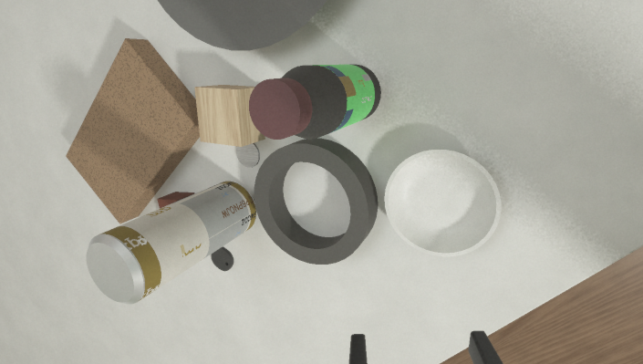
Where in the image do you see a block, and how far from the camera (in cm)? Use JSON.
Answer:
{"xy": [225, 115], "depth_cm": 30.0}

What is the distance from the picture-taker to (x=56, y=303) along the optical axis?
23.38 inches

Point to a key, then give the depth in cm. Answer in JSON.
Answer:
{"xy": [222, 259], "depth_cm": 39.5}

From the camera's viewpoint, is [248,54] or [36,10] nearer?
[248,54]

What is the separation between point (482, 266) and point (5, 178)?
634 mm

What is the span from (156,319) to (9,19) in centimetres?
39.1

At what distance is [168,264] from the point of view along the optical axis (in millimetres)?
265

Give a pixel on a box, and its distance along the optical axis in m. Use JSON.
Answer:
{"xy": [135, 130], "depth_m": 0.365}

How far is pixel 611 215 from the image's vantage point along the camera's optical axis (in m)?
0.229

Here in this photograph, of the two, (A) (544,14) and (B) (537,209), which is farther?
(B) (537,209)

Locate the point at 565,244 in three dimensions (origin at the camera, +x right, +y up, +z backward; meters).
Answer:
(0.170, -0.044, -0.246)

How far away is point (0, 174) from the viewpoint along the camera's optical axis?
1.804ft

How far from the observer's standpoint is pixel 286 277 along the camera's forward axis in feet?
1.208

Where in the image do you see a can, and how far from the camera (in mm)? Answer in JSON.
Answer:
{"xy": [168, 241], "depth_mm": 268}

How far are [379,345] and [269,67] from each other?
0.883ft

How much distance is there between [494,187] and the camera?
24.0cm

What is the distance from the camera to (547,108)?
0.228 metres

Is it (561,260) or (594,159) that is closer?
(594,159)

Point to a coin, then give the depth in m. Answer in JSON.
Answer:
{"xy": [248, 155], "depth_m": 0.342}

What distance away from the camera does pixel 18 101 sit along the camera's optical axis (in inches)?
18.81

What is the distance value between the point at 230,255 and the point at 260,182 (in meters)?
0.114

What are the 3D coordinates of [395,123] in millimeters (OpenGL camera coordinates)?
(56, 44, -275)

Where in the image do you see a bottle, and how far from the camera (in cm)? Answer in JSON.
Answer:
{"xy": [314, 100], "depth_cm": 19.3}
